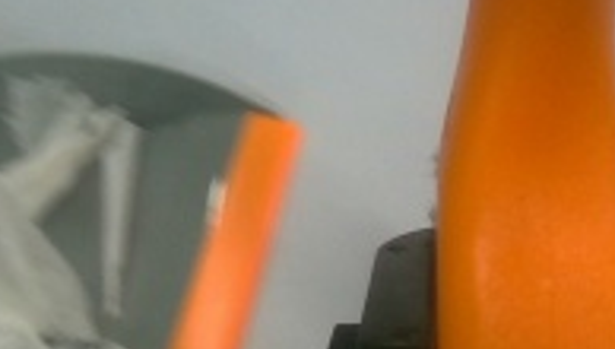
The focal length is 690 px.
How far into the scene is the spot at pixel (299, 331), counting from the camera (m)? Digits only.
0.194
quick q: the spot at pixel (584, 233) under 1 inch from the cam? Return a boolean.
false
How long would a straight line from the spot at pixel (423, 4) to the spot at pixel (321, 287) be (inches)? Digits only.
4.1
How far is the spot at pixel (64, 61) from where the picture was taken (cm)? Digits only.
26.9
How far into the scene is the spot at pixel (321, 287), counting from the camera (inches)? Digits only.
7.8
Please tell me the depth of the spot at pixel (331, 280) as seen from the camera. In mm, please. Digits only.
198
